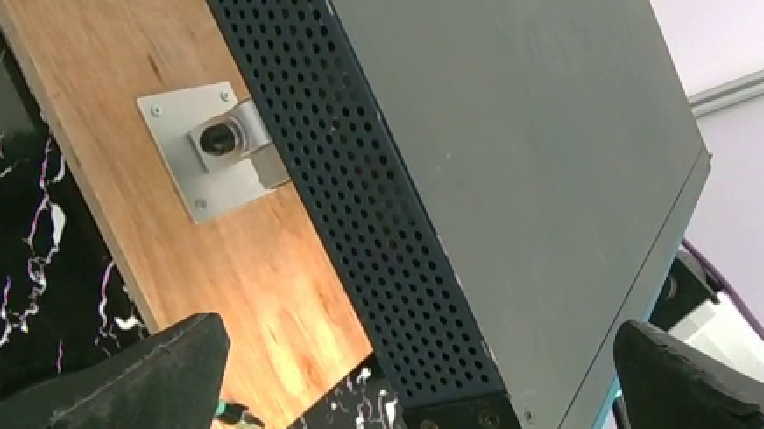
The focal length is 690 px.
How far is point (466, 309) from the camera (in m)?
0.207
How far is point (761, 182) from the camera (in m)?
0.980
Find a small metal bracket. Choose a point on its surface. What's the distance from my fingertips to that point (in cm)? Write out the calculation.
Where the fingertips would meet: at (419, 333), depth ≈ 14.9 cm
Small metal bracket: at (221, 158), depth ≈ 51.1 cm
Ahead = object depth - fingertip depth = 51.1 - 14.9 = 36.2 cm
Right of the fingertips ≈ -15.3 cm
Down from the fingertips ≈ -8.4 cm
Distance = sqrt(ahead^2 + right^2 + down^2) = sqrt(36.2^2 + (-15.3)^2 + (-8.4)^2) = 40.2 cm
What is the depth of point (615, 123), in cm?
38.3
